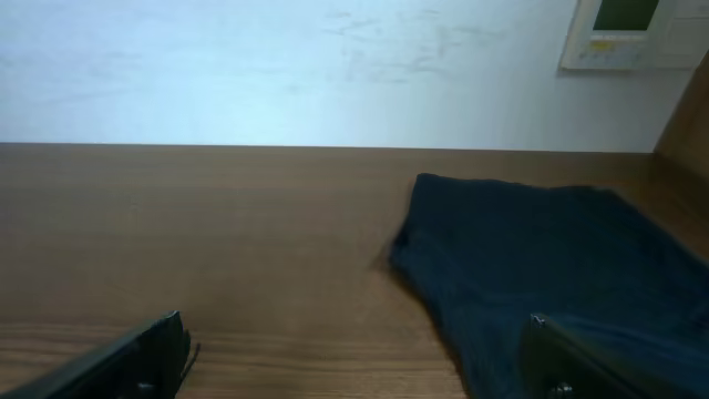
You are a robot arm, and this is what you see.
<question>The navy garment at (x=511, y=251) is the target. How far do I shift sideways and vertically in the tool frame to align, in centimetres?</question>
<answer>16.6 cm right / 13.5 cm down</answer>
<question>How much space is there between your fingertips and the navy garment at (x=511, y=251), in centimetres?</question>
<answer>32.7 cm</answer>
